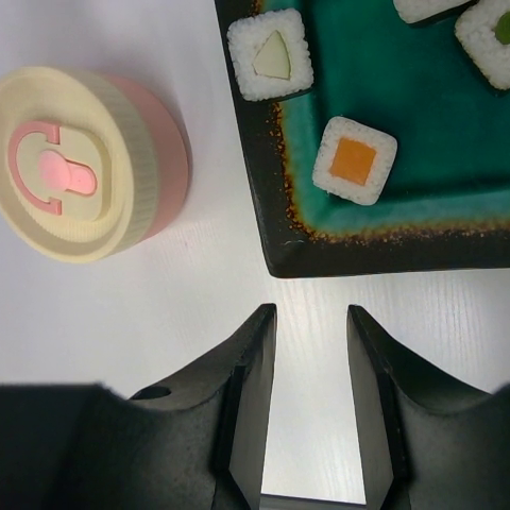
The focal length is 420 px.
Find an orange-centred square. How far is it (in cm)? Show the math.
Position in the image: (355, 156)
Edge pixels: (347, 179), (359, 142)
Apparent span = √((359 - 347)² + (179 - 142)²) = 39 px
Actual span ≈ 2.1 cm
Distance from the camera = focal length · actual span / apparent span = 420 · 2.1 / 39 = 22.6 cm
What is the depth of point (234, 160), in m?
0.276
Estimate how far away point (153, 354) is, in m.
0.353
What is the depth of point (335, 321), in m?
0.292
